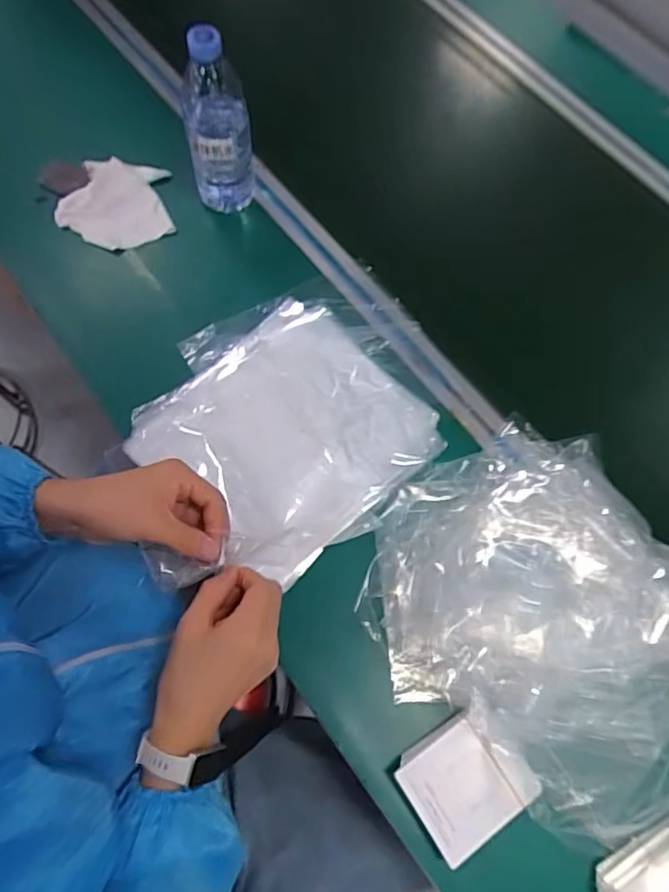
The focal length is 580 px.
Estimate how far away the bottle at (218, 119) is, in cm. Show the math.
Edges: (198, 24), (234, 213)
True size ≈ 21.1 cm
Size in the image = √((234 − 198)² + (213 − 24)²) = 192 px
Distance = focal length × true size ÷ size in the image = 580 × 21.1 ÷ 192 = 63.7 cm
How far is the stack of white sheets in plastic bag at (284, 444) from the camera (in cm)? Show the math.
Edges: (221, 562), (412, 392)
True size ≈ 26.9 cm
Size in the image = √((412 − 221)² + (562 − 392)²) = 256 px
Distance = focal length × true size ÷ size in the image = 580 × 26.9 ÷ 256 = 60.9 cm
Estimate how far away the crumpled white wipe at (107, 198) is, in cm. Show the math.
Edges: (54, 220), (172, 220)
True size ≈ 14.3 cm
Size in the image = 172 − 54 = 118 px
Distance = focal length × true size ÷ size in the image = 580 × 14.3 ÷ 118 = 70.3 cm
